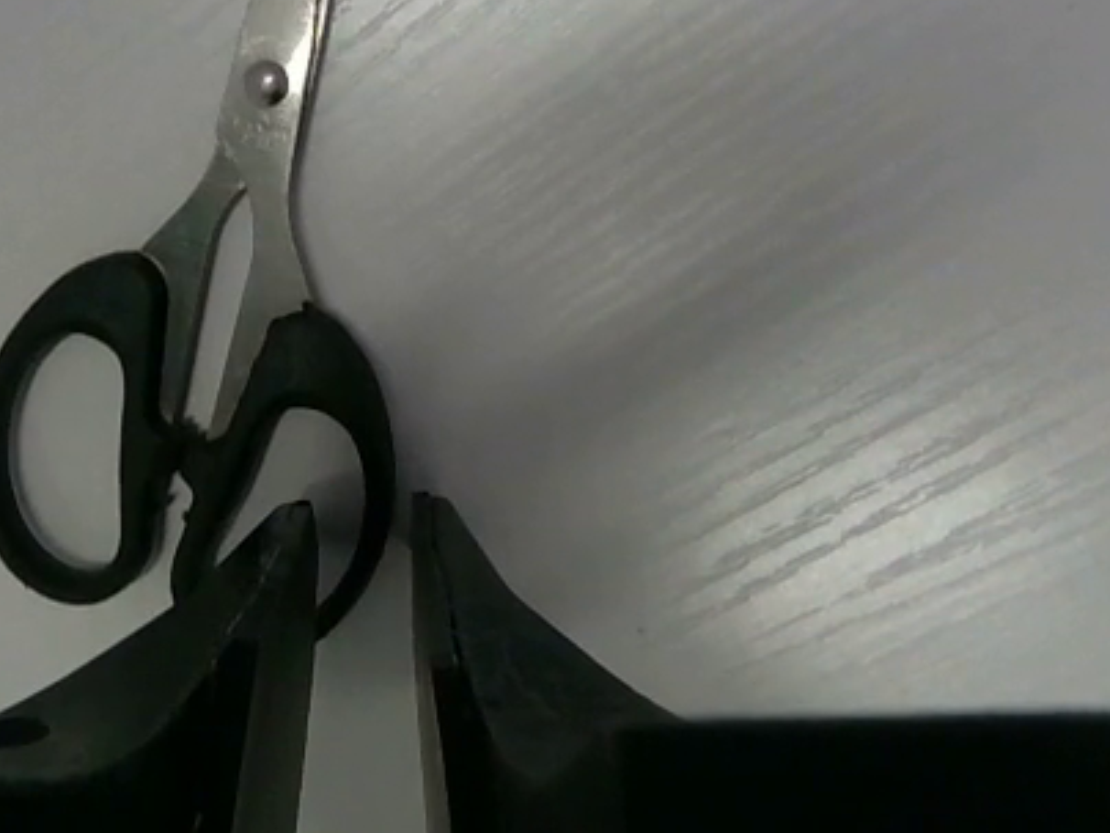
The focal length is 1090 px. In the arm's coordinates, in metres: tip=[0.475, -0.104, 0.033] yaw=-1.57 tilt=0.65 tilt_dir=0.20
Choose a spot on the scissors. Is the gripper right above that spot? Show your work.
Scissors: pixel (295, 358)
Spot straight below the gripper: (363, 522)
Offset right in the picture: about -0.008 m
Offset up in the picture: about 0.023 m
Picture right, in the arm's axes = (cos(yaw), sin(yaw)) = (cos(-1.57), sin(-1.57)) = (0.001, -1.000)
Picture up, in the arm's axes = (-sin(yaw), cos(yaw)) = (1.000, 0.001)
Move = offset right * picture right + offset up * picture up = -0.008 * (0.001, -1.000) + 0.023 * (1.000, 0.001) = (0.023, 0.008) m
Target = tip + move = (0.475, -0.104) + (0.023, 0.008) = (0.498, -0.096) m
Length of the move = sqrt(0.023^2 + 0.008^2) = 0.024 m
Lined up (within 0.02 m)? 0.024 >= 0.02, so no
